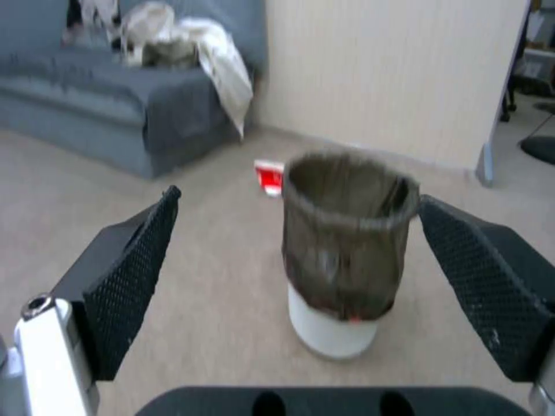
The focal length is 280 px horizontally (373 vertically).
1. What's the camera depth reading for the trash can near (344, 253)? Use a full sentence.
The trash can near (344, 253) is at a depth of 45 centimeters.
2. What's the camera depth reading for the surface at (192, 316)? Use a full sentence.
The surface at (192, 316) is at a depth of 60 centimeters.
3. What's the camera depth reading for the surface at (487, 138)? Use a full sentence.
The surface at (487, 138) is at a depth of 125 centimeters.
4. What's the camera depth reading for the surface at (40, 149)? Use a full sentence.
The surface at (40, 149) is at a depth of 129 centimeters.
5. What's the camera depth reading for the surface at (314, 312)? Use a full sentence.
The surface at (314, 312) is at a depth of 50 centimeters.
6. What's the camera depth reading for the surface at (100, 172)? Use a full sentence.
The surface at (100, 172) is at a depth of 112 centimeters.
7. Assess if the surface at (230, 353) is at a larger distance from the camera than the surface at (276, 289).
No
